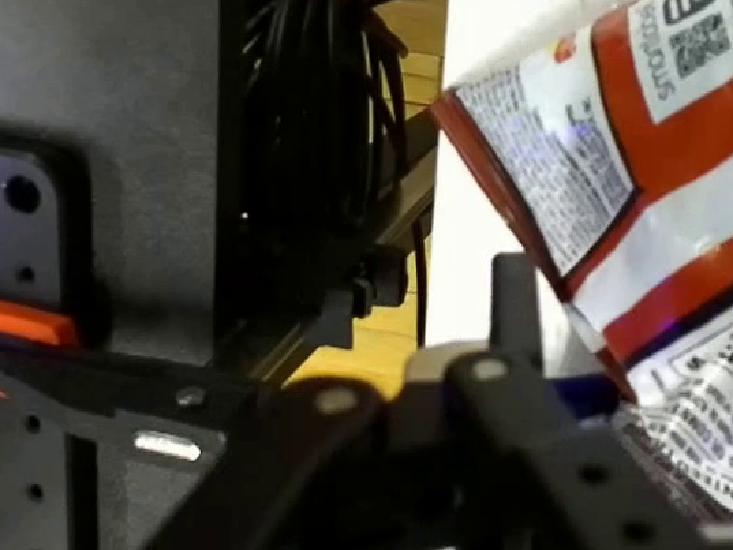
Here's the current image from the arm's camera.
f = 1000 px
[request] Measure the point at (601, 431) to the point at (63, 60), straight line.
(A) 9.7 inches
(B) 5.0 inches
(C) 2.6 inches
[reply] A
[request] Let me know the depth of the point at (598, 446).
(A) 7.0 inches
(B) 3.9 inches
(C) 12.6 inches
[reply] B
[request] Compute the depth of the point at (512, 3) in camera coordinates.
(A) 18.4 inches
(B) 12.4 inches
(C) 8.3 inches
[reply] C
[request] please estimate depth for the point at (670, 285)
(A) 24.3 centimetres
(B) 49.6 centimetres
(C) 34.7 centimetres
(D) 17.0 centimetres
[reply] D
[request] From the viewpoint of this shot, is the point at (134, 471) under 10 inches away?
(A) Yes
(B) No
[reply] B
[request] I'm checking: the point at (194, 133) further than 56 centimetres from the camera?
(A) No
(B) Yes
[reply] A
